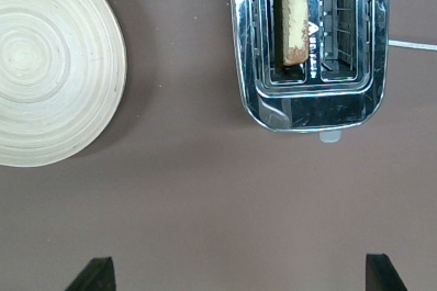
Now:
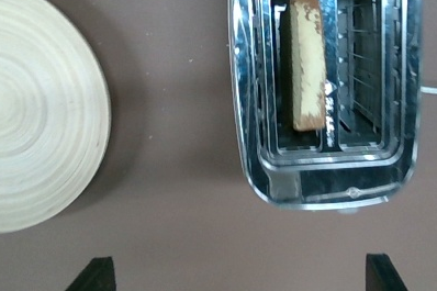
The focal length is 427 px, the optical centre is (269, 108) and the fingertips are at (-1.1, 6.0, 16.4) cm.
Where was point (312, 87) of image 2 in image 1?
[297, 24]
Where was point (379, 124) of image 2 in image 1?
[354, 63]
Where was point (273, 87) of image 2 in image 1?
[267, 30]
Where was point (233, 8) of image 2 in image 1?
out of view
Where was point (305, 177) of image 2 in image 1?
[293, 104]
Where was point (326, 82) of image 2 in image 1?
[309, 22]
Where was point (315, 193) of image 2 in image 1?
[302, 119]
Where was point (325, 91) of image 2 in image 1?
[308, 28]
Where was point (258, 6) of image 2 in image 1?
out of view
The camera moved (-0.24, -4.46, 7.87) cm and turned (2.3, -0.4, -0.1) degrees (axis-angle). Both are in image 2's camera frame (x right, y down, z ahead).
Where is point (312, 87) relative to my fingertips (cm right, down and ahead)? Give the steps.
Match in image 1: (297, 24)
Lens distortion: small
With the camera's turn undone = (297, 24) rotated by (-2.3, 0.4, 0.1) degrees = (300, 42)
Disparity in y = 42 - 87 = -45 px
Pixels from centre = 42 - 108 = -66 px
Depth = (focal length * move down - pixels from centre * move ahead) / disparity = (427 * (-4.46) - (-66) * 7.87) / (-45) = (-1904.42 - (-519.42)) / (-45) = -1385 / (-45) = 30.8 cm
Right of the camera = (x - centre x) * depth / focal length = (312 - 269) * 30.8 / 427 = 3.1 cm
Down from the camera = (y - centre y) * depth / focal length = (87 - 108) * 30.8 / 427 = -1.5 cm
Offset = (right, down, depth) - fingertips = (3.1, -1.5, 30.8) - (-1.1, 6.0, 16.4) = (4.2, -7.5, 14.4) cm
If I closed now, would that point be between the fingertips? no
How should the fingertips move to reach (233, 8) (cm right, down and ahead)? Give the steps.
Match in image 1: out of view, so can't triangulate
Estimated depth: about 33.4 cm
Right of the camera = (x - centre x) * depth / focal length = (233 - 269) * 33.4 / 427 = -2.8 cm
Down from the camera = (y - centre y) * depth / focal length = (8 - 108) * 33.4 / 427 = -7.8 cm
Offset = (right, down, depth) - fingertips = (-2.8, -7.8, 33.4) - (-1.1, 6.0, 16.4) = (-1.7, -13.8, 17.0) cm
If I closed now, would that point be between the fingertips? no
